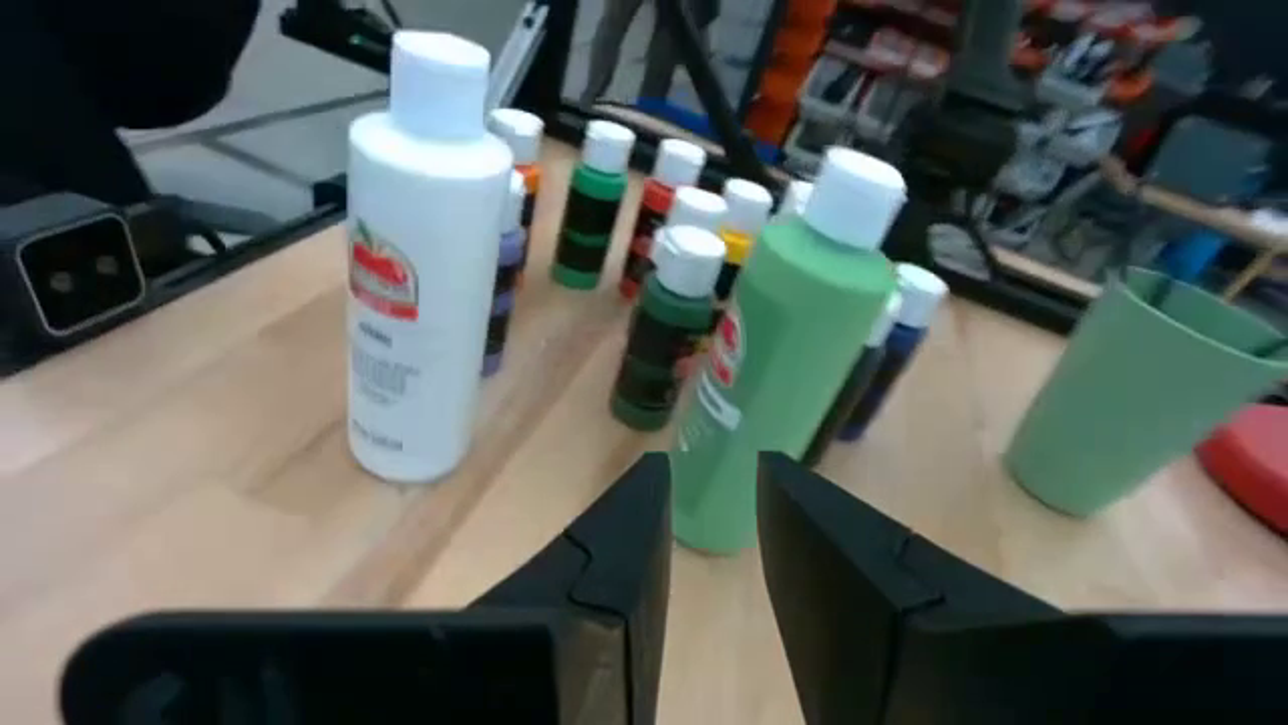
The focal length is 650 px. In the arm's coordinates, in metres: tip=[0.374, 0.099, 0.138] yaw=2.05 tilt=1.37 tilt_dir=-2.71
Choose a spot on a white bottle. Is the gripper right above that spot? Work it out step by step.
White bottle: at (419, 303)
Going straight down, the gripper lands: below the picture
Offset right in the picture ≈ -0.076 m
Offset up in the picture ≈ 0.104 m
Picture right, in the arm's axes = (cos(yaw), sin(yaw)) = (cos(2.05), sin(2.05)) = (-0.461, 0.887)
Picture up, in the arm's axes = (-sin(yaw), cos(yaw)) = (-0.887, -0.461)
Move = offset right × picture right + offset up × picture up = -0.076 × (-0.461, 0.887) + 0.104 × (-0.887, -0.461) = (-0.057, -0.115) m
Goal = tip + move = (0.374, 0.099) + (-0.057, -0.115) = (0.317, -0.016) m
Distance to move = √((-0.057)² + (-0.115)²) = 0.128 m
Lined up (within 0.02 m)? 0.128 ≥ 0.02, so no
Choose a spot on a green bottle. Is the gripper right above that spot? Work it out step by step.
Green bottle: at (793, 363)
Going straight down, the gripper lands: below the picture
Offset right in the picture ≈ 0.047 m
Offset up in the picture ≈ 0.101 m
Picture right, in the arm's axes = (cos(yaw), sin(yaw)) = (cos(2.05), sin(2.05)) = (-0.461, 0.887)
Picture up, in the arm's axes = (-sin(yaw), cos(yaw)) = (-0.887, -0.461)
Move = offset right × picture right + offset up × picture up = 0.047 × (-0.461, 0.887) + 0.101 × (-0.887, -0.461) = (-0.111, -0.005) m
Goal = tip + move = (0.374, 0.099) + (-0.111, -0.005) = (0.263, 0.094) m
Distance to move = √((-0.111)² + (-0.005)²) = 0.111 m
Lined up (within 0.02 m)? 0.111 ≥ 0.02, so no
